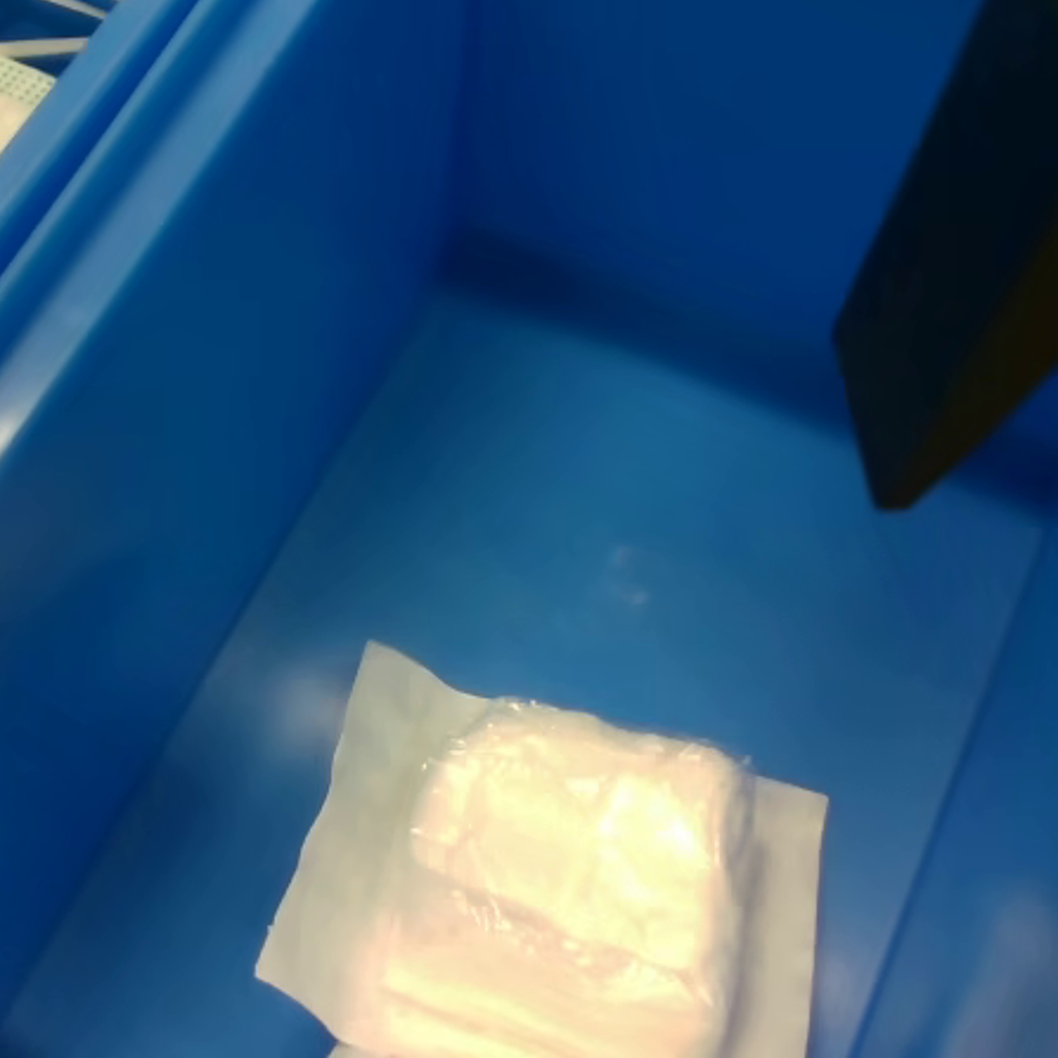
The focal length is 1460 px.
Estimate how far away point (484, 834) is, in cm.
24.0
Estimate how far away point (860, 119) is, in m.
0.237
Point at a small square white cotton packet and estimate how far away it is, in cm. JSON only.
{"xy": [533, 881], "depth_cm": 23.5}
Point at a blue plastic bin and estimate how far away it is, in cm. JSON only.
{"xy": [413, 330], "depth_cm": 31.0}
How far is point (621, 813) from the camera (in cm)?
23.8
